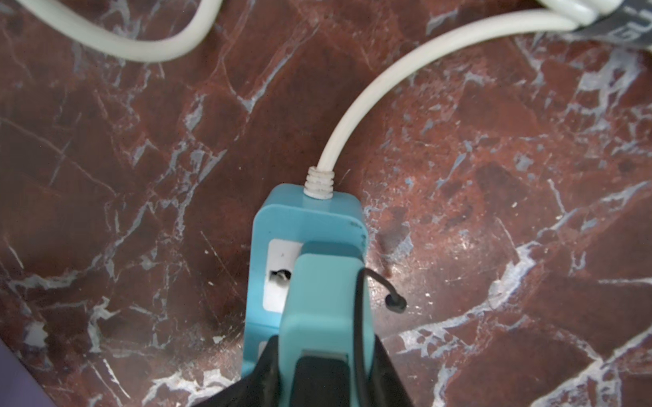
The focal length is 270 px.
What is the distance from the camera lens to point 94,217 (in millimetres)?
147

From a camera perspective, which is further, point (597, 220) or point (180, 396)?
point (180, 396)

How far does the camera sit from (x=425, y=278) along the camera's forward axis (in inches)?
6.00

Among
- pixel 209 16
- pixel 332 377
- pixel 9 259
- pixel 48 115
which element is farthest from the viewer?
pixel 9 259

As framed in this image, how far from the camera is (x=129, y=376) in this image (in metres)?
0.18

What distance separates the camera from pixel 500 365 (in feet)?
0.55

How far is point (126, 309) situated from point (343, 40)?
0.19 m

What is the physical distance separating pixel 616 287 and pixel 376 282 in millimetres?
129

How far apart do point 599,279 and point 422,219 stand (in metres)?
0.10

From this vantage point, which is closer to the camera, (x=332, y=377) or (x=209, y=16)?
(x=332, y=377)

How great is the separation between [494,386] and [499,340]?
0.03 metres

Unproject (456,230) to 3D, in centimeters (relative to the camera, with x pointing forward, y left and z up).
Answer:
(14.4, -6.8, -1.3)

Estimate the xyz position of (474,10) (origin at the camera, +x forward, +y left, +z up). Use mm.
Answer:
(114, -63, 78)

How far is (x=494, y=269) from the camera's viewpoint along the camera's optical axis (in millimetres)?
150

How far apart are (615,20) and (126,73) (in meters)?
0.20

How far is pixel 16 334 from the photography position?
0.17 metres

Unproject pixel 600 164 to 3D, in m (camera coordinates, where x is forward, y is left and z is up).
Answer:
(0.132, -0.132, 0.018)

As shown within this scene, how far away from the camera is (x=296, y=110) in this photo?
128mm

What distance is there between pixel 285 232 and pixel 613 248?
16.9 cm

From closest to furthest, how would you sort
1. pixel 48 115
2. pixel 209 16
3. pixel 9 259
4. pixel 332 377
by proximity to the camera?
1. pixel 332 377
2. pixel 209 16
3. pixel 48 115
4. pixel 9 259

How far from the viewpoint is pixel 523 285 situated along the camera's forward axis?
0.499ft

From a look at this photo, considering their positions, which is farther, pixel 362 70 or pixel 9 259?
pixel 9 259

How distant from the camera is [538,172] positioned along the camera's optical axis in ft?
0.44
